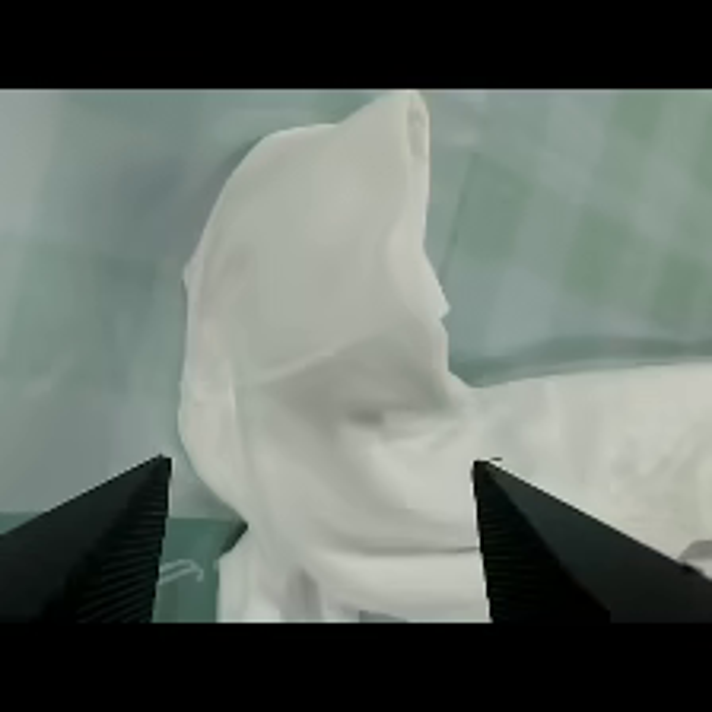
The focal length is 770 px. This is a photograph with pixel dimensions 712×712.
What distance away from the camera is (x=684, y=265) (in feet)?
1.370

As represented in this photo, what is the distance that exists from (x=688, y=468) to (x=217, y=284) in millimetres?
335

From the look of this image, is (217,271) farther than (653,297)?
No

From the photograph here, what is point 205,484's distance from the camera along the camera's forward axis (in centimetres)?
26.5

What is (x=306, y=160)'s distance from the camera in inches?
10.24

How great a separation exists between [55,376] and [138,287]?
3.6cm

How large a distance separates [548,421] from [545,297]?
0.060m

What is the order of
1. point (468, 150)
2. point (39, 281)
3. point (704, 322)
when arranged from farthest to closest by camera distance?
point (704, 322) → point (468, 150) → point (39, 281)

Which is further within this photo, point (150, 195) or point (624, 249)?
point (624, 249)

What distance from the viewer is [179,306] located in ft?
0.806

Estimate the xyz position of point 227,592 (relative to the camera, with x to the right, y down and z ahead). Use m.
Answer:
(-0.038, 0.082, 0.279)

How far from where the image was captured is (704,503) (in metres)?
0.476

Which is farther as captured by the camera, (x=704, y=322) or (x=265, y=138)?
(x=704, y=322)

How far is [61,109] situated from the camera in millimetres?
213

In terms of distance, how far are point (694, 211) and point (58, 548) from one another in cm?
41.1

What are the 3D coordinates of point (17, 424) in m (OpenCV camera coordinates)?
(-0.091, 0.016, 0.222)

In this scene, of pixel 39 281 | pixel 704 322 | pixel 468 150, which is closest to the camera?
pixel 39 281

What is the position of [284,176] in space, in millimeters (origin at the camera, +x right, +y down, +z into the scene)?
(-16, -65, 257)

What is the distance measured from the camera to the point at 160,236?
0.777ft

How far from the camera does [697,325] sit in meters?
0.438

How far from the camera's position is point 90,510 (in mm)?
97

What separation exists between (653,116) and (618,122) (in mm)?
28
